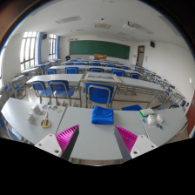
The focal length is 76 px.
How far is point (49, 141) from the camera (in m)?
0.070
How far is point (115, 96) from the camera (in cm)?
229.6
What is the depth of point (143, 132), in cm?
42.1
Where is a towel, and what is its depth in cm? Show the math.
Pixel: (103, 115)
Edge pixels: (91, 114), (112, 114)
Span in the image = 112 - 91 = 21 px
Real span ~ 14.9 cm
Depth = focal length * real span / span in the image = 76 * 14.9 / 21 = 53.9 cm
